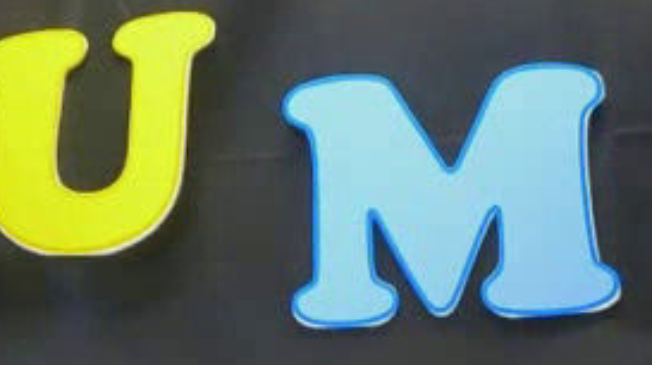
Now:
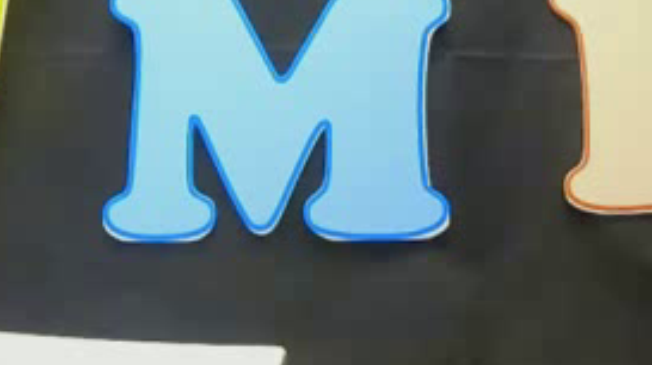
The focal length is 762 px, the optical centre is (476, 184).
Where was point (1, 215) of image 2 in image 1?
[197, 310]
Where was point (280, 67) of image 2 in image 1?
[449, 159]
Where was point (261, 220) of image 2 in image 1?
[441, 302]
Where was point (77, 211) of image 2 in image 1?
[268, 303]
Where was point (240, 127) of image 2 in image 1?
[415, 217]
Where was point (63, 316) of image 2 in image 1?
out of view
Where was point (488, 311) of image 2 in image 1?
out of view
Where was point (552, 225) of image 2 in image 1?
out of view
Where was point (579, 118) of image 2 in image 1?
out of view
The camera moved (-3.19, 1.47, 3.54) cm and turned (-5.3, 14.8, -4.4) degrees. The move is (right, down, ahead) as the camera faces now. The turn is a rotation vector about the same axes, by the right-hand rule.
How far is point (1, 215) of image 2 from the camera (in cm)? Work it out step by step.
Same point in image 1: (197, 310)
Lens distortion: too large to triangulate
Depth ≈ 65.1 cm
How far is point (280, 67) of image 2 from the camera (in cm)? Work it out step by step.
Same point in image 1: (449, 159)
Lens distortion: too large to triangulate
Depth ≈ 73.8 cm
